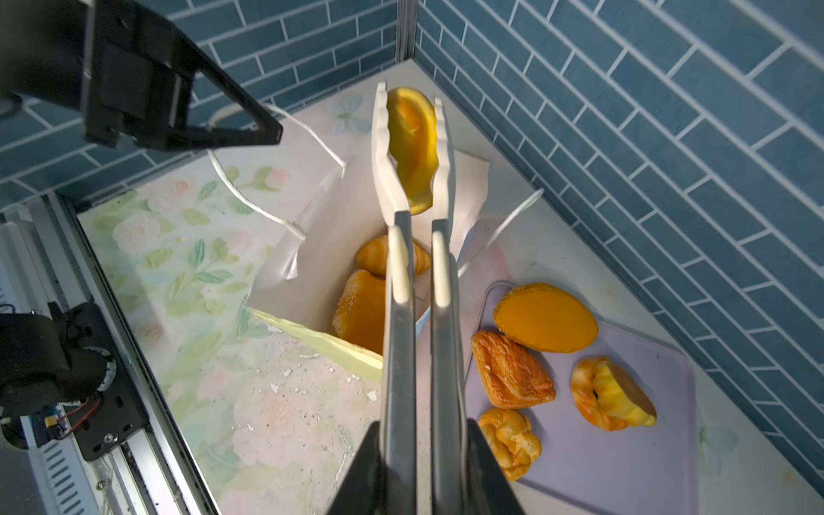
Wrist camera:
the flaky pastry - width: 0.087m.
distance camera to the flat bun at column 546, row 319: 0.450m.
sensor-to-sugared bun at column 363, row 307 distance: 0.367m.
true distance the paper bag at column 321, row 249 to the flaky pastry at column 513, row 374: 0.313m.
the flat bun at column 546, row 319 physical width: 0.100m.
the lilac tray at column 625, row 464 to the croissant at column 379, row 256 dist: 0.480m.
